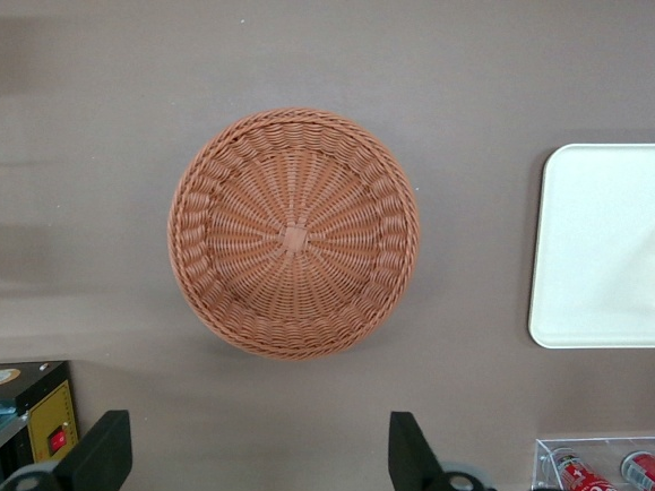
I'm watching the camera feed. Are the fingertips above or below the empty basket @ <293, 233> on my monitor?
Below.
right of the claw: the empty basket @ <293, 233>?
Yes.
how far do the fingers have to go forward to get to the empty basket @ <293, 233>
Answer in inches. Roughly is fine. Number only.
16
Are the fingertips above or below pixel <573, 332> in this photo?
Below.
